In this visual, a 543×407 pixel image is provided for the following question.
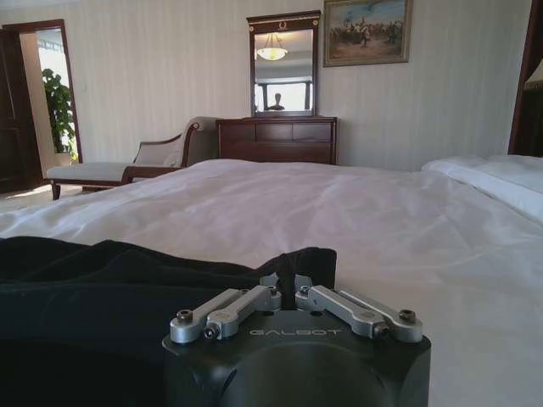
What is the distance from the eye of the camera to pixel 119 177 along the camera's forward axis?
328.8cm

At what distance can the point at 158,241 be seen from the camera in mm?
540

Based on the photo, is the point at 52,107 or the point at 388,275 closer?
the point at 388,275

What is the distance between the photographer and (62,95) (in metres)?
4.621

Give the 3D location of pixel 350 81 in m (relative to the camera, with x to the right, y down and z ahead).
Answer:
(0.825, -1.242, 3.296)

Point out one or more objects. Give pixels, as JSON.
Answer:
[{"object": "clothes", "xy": [102, 280]}]

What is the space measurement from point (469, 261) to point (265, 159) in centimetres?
282.3

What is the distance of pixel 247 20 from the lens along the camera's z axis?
3356 millimetres

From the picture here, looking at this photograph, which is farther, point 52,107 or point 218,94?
point 52,107

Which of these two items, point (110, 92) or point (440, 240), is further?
point (110, 92)

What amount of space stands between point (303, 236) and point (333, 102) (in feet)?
10.157

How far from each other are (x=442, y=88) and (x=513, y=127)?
2.316 feet

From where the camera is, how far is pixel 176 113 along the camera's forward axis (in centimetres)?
384.6

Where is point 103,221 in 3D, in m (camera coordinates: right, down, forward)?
(-0.296, 0.028, 0.598)

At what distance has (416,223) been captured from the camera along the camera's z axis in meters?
0.604

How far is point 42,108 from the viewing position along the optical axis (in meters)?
4.660

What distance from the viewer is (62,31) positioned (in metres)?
3.979

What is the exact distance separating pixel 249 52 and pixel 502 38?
91.51 inches
